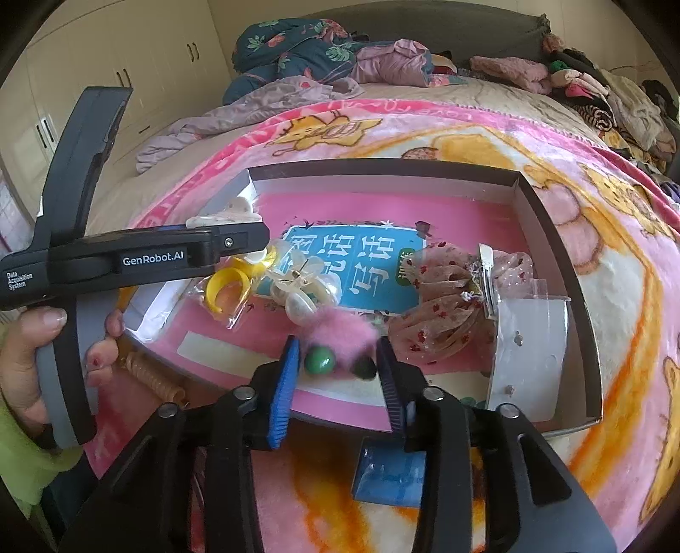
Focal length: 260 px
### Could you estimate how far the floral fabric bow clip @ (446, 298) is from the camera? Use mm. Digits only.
131

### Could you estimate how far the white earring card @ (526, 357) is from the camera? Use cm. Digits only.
10.0

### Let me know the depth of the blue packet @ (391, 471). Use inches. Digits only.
3.4

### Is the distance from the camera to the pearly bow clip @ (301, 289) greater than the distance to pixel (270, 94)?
No.

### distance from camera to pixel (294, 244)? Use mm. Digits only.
218

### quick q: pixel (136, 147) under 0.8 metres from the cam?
No.

